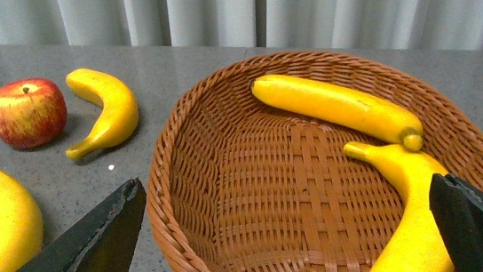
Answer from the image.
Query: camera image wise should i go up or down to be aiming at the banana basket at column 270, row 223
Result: Down
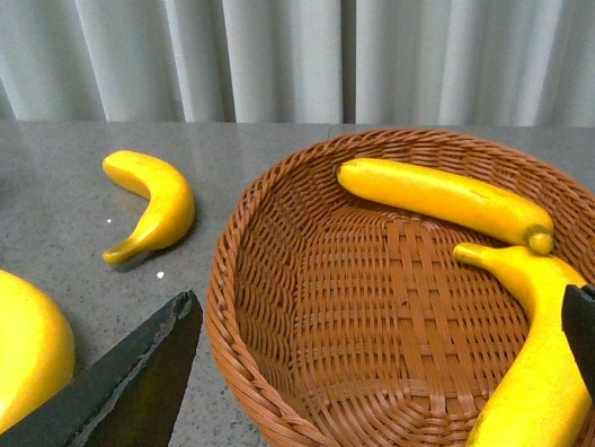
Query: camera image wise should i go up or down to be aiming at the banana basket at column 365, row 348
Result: Down
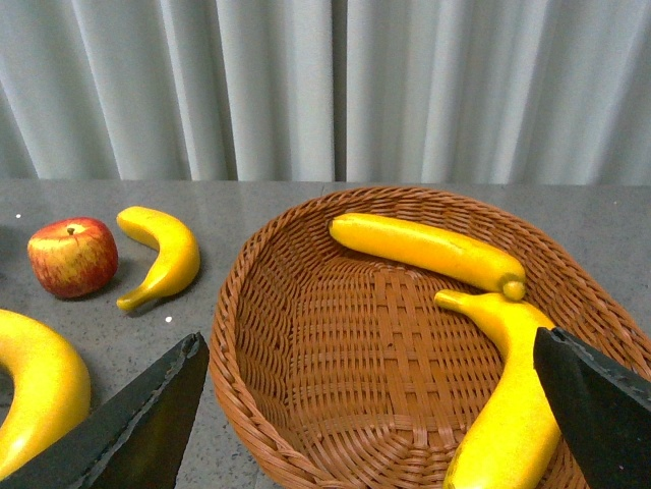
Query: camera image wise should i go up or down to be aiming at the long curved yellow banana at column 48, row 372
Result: Down
